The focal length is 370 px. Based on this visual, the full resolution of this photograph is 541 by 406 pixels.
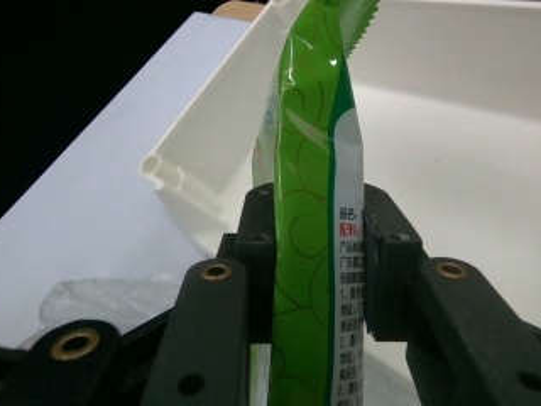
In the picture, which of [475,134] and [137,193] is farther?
[137,193]

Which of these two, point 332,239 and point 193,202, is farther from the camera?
point 193,202

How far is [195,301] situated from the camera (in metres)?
0.06

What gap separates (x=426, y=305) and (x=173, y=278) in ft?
0.89

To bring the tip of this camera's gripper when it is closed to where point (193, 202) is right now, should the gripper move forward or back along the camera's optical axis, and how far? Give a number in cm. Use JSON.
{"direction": "forward", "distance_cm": 16.4}

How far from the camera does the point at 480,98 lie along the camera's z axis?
259 millimetres

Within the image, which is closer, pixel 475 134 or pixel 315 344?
pixel 315 344

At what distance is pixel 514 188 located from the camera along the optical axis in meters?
0.23

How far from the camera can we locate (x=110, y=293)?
32.3 cm

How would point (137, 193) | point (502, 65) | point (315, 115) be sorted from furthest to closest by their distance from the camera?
1. point (137, 193)
2. point (502, 65)
3. point (315, 115)

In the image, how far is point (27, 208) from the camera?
45.0 centimetres

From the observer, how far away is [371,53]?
0.29 meters

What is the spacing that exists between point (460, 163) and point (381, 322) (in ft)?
0.69

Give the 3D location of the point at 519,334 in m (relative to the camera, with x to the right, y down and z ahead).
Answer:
(0.038, 0.020, 0.054)

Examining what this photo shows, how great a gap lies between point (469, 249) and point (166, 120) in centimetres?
33.7

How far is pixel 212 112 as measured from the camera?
293 millimetres

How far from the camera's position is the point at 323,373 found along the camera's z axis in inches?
3.08

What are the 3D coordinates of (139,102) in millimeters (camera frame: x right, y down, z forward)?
(-162, -125, 465)

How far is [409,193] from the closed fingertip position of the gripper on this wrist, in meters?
0.17

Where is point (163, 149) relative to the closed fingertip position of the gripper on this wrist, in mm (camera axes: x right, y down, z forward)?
(-93, -45, 161)

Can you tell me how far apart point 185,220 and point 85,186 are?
0.696 ft

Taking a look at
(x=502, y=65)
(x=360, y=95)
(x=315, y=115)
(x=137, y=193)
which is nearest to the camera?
(x=315, y=115)

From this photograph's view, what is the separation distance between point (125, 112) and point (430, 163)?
1.213 ft

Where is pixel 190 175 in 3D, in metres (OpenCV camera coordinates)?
(-0.063, -0.022, 0.297)

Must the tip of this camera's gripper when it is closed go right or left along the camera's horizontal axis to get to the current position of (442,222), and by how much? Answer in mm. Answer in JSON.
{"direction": "right", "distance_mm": 98}

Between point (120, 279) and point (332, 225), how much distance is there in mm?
300

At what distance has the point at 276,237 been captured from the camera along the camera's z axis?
0.08 meters
